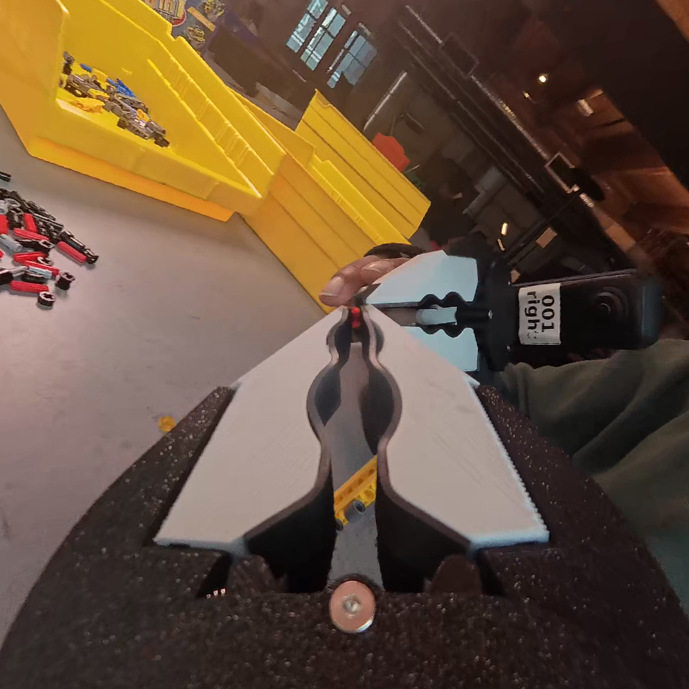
The picture puts the grey table at 65,391 at a depth of 0.2m.
The grey table at 65,391 and the spot at 570,27 sit about 4.6m from each other.
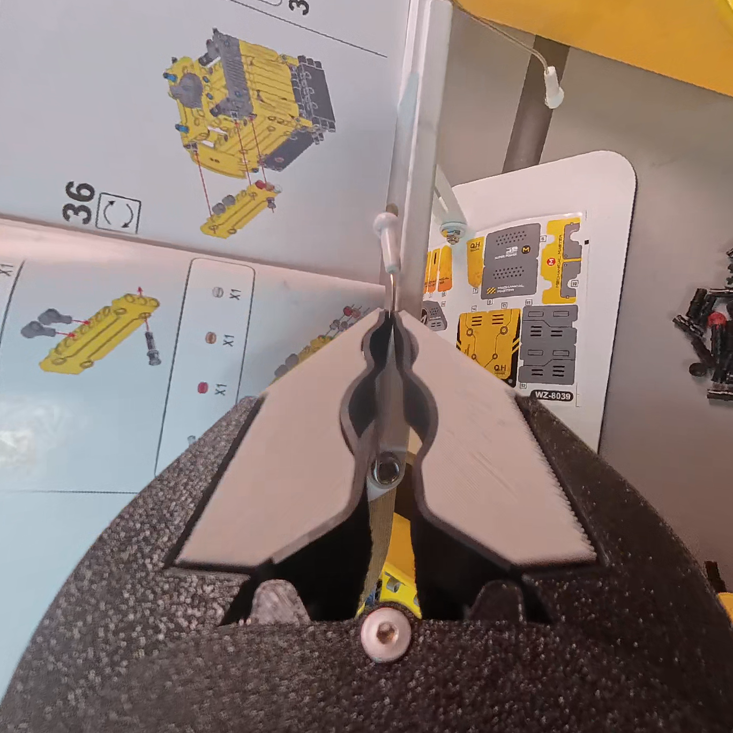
The picture puts the spot at 338,405 at a depth of 0.1m.
